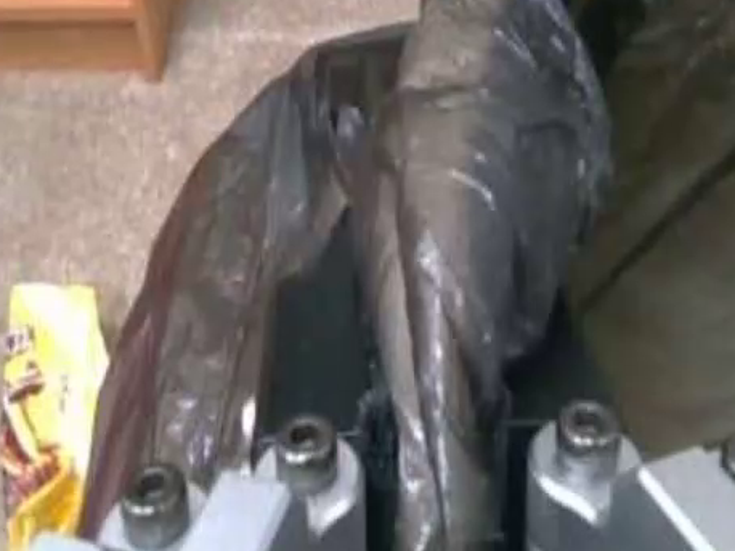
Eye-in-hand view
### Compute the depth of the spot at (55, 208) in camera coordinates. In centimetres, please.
Close to 70.2 cm.

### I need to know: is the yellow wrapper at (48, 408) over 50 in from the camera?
no

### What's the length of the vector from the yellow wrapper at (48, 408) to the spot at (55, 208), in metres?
Approximately 0.175 m.

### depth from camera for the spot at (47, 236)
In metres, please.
0.687 m, roughly.

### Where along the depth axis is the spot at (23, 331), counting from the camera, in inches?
Somewhere near 23.1 in.

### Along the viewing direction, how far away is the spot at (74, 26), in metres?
It's 0.779 m away.

